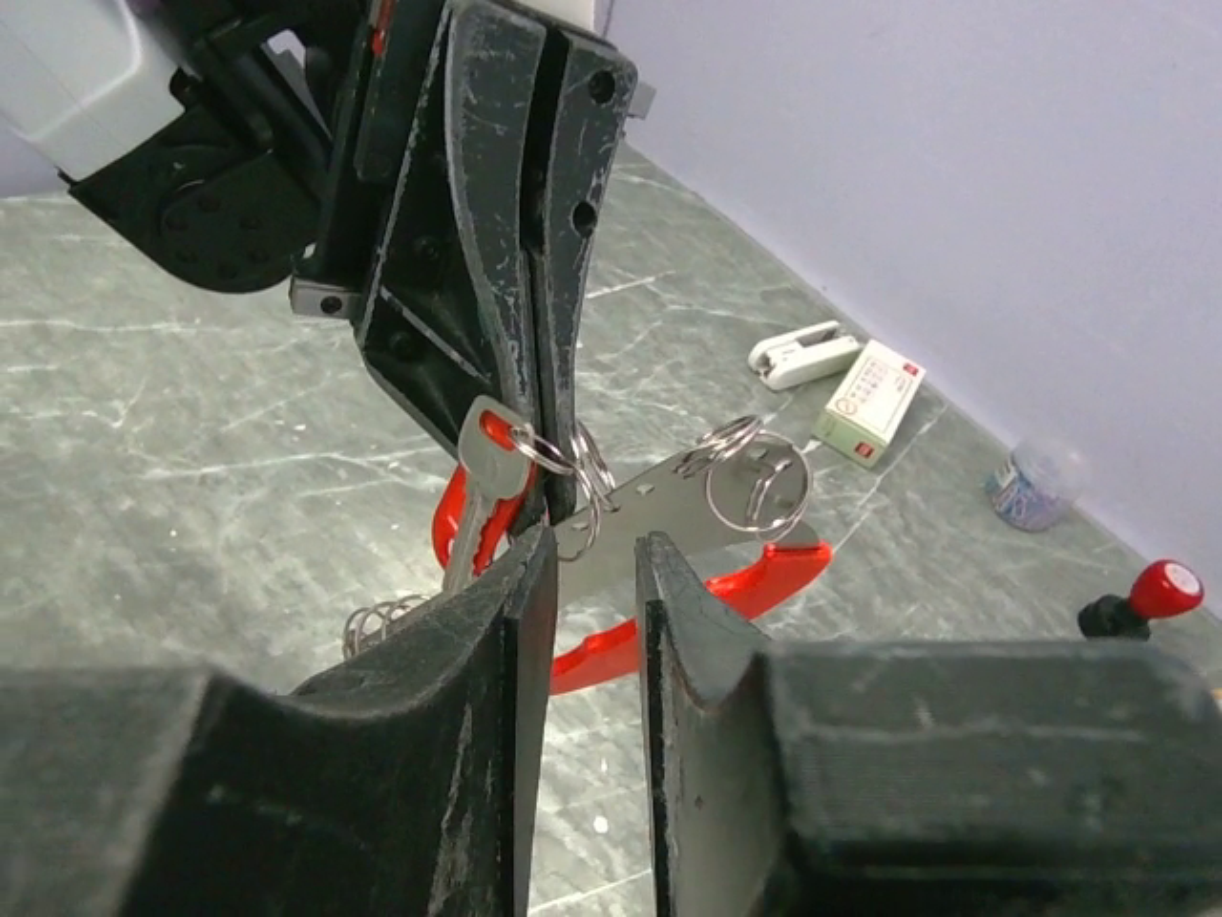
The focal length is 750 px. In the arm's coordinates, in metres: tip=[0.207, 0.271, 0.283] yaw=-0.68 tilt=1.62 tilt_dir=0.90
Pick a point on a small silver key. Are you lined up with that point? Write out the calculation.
Small silver key: at (499, 472)
Going straight down, the gripper lands at: (488, 879)
Gap right in the image ≈ -0.023 m
Gap up in the image ≈ 0.030 m
Image right, in the arm's axes = (cos(yaw), sin(yaw)) = (cos(-0.68), sin(-0.68)) = (0.778, -0.629)
Image up, in the arm's axes = (-sin(yaw), cos(yaw)) = (0.629, 0.778)
Move = gap right × image right + gap up × image up = -0.023 × (0.778, -0.629) + 0.030 × (0.629, 0.778) = (0.001, 0.038) m
Target = tip + move = (0.207, 0.271) + (0.001, 0.038) = (0.208, 0.309) m
Distance to move = √(0.001² + 0.038²) = 0.038 m
Lined up (within 0.02 m)? 0.038 ≥ 0.02, so no
